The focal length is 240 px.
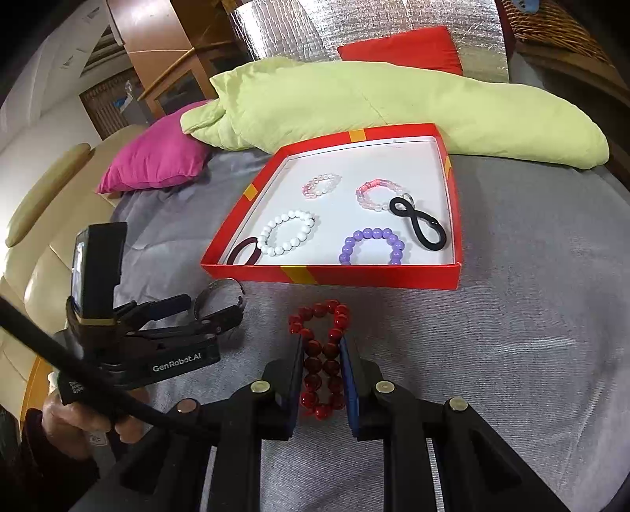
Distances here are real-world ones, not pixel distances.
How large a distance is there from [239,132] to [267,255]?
0.288 metres

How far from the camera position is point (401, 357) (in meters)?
0.150

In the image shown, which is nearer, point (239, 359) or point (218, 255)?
point (239, 359)

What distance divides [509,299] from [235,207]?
32.7cm

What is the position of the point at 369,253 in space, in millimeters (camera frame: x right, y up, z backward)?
(44, 21, -208)

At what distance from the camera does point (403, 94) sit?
26.7cm

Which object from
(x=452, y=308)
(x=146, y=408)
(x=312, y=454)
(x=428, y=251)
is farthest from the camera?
(x=428, y=251)

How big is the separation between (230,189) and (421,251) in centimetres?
38.6

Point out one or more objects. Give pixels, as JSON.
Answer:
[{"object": "red bead bracelet", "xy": [323, 354]}]

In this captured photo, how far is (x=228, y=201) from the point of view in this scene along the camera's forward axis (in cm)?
39.1

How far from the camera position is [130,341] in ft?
0.399

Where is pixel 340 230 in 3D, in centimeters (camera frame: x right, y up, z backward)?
(2.1, 4.7, -23.8)

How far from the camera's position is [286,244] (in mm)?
247

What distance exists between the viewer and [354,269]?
177 mm

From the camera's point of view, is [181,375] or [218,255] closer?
[181,375]

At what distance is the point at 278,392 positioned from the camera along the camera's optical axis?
7.8 centimetres

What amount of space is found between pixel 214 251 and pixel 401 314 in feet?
0.742

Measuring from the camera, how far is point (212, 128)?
1.360 ft
